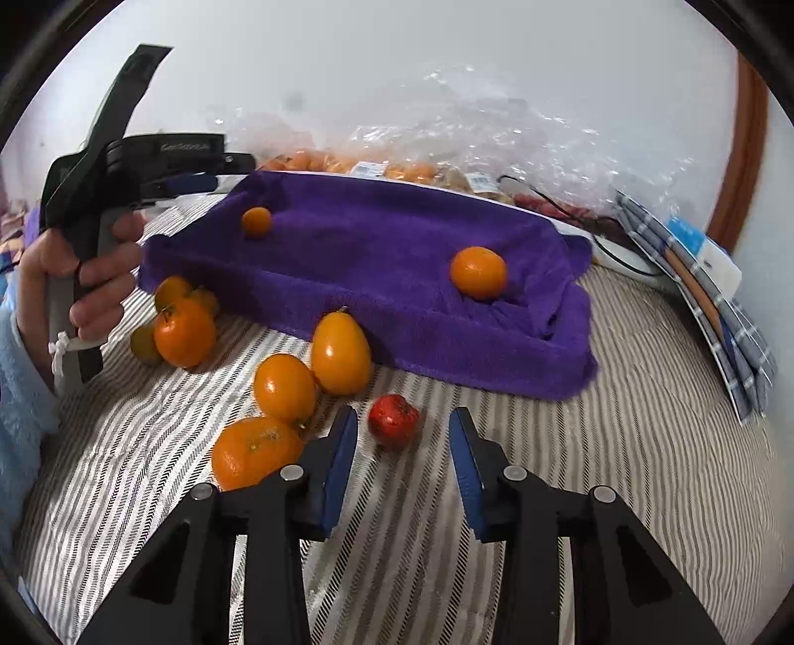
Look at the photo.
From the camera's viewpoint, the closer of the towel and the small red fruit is the small red fruit.
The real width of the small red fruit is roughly 2.5 cm.
